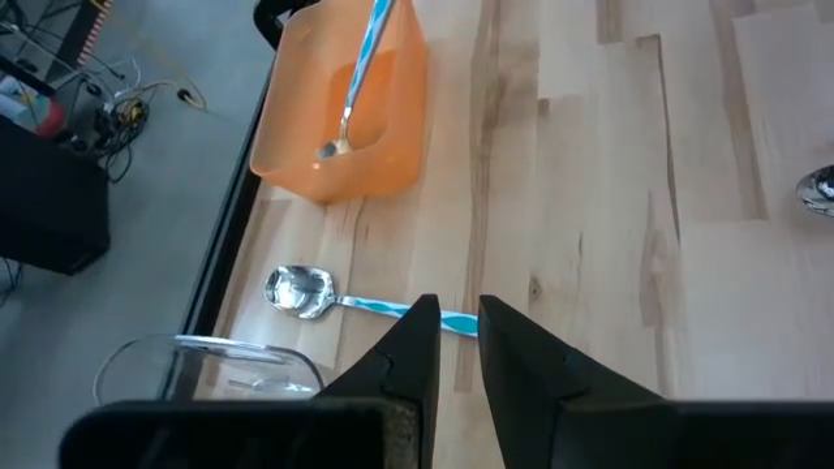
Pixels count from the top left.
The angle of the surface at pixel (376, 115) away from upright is 88 degrees.
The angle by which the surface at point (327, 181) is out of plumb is 4 degrees.
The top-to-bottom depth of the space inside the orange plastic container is 6.2 cm.
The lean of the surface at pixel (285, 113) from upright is 4 degrees.
